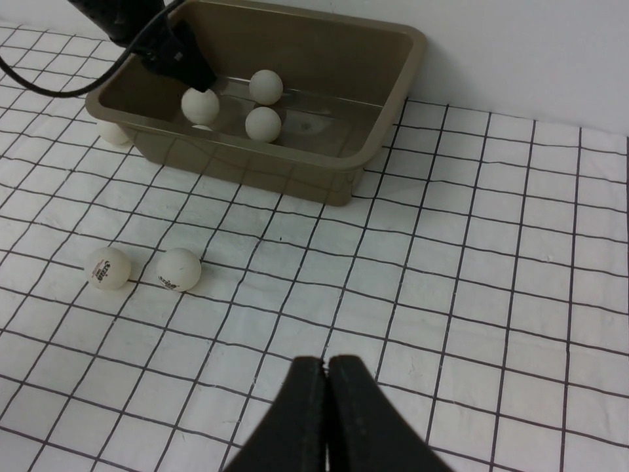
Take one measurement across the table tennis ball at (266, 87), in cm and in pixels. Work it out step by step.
True size ≈ 3.9 cm
Opposite edges: (249, 87), (282, 87)
Size in pixels = 282 - 249 = 33 px
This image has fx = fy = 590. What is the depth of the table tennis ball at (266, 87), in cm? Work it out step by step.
Distance from the camera = focal length * true size / size in pixels = 590 * 3.9 / 33 = 69.7 cm
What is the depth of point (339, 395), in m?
0.098
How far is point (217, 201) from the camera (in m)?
0.622
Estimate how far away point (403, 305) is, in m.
0.524
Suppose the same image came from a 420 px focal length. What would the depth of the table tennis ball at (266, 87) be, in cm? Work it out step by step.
Distance from the camera = focal length * true size / size in pixels = 420 * 3.9 / 33 = 49.6 cm
